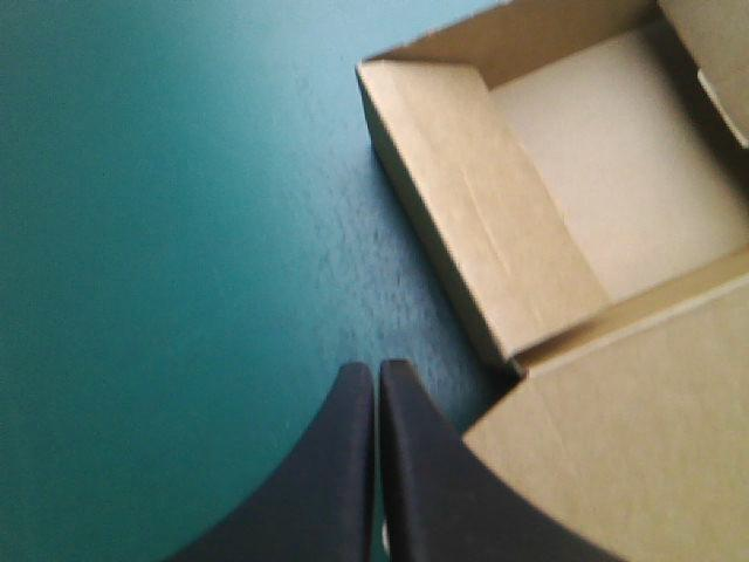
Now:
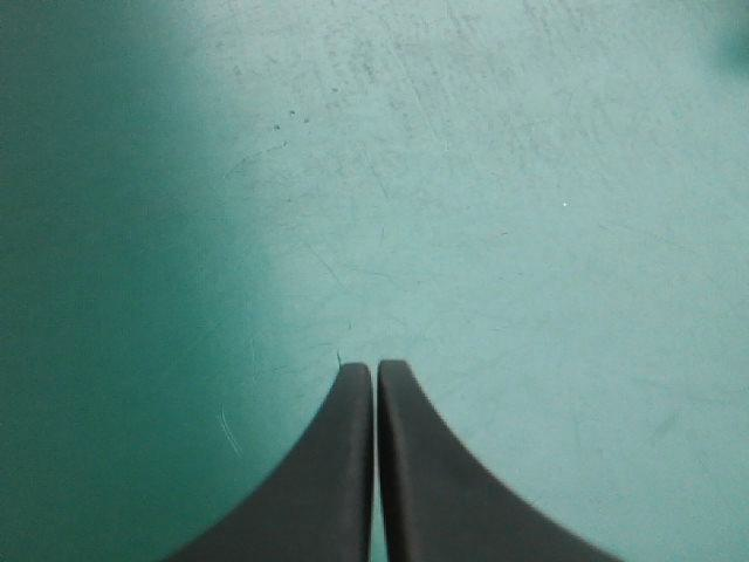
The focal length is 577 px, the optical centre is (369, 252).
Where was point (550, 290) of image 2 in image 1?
out of view
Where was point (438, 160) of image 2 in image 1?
hidden
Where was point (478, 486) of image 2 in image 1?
on the gripper
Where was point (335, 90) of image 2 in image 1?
hidden
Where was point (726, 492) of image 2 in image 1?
out of view
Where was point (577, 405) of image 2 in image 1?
out of view
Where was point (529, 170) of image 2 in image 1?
hidden
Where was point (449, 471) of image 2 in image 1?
on the gripper
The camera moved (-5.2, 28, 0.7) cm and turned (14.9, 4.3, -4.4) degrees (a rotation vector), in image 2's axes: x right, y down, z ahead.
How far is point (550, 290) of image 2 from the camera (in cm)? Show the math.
Same point in image 1: out of view, so can't triangulate
Estimated depth ≈ 26.5 cm
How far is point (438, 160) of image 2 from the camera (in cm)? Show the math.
Same point in image 1: hidden, so can't triangulate
Estimated depth ≈ 29.6 cm
